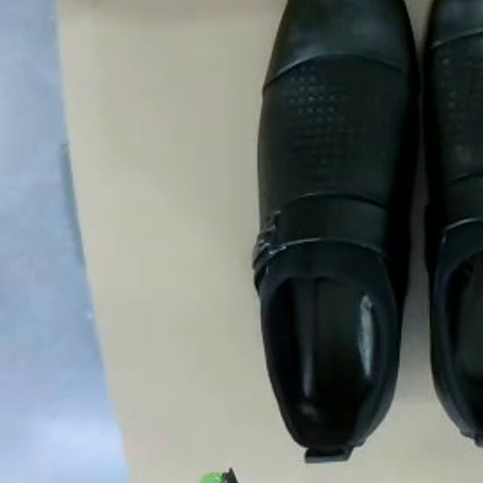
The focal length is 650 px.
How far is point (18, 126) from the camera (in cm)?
135.9
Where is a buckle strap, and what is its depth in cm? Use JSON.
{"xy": [311, 219], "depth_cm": 29.8}
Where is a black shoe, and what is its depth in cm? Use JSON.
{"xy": [338, 130], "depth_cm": 30.6}
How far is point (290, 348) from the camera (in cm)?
32.7
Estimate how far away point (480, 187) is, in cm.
28.2
